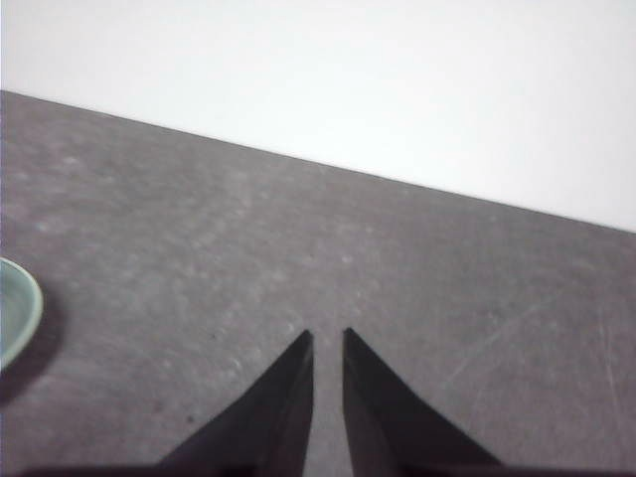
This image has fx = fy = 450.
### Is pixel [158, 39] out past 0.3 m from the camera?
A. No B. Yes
B.

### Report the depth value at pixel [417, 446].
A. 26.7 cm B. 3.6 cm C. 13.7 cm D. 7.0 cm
D.

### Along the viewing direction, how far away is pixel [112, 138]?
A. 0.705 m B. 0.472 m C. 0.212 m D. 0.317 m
A.

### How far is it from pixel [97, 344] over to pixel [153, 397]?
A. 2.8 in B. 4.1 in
A.

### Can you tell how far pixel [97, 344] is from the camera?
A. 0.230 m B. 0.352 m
B.

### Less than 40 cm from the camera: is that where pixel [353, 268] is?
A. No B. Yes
A.

